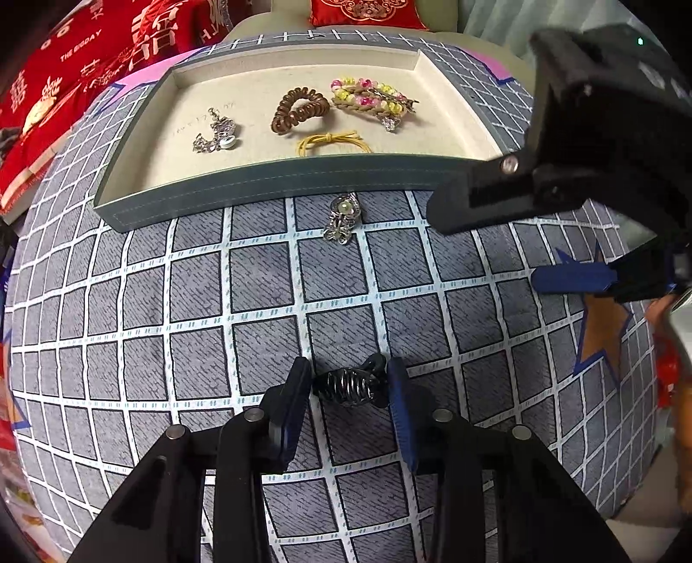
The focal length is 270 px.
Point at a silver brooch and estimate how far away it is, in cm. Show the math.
Location: (341, 218)
Edge pixels: (330, 214), (359, 221)
Size in the image = √((359 − 330)² + (221 − 214)²) = 30 px
Real size ≈ 1.8 cm
Distance = focal length × real size ÷ size in the image = 270 × 1.8 ÷ 30 = 16.2 cm
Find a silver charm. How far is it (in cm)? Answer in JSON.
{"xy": [219, 138], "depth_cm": 16.0}
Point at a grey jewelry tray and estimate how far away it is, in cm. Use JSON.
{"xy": [268, 184], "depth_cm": 14.0}
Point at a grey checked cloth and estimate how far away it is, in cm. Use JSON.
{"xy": [259, 303], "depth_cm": 13.6}
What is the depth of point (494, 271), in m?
0.16
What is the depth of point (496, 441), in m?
0.07
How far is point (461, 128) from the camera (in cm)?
19.7
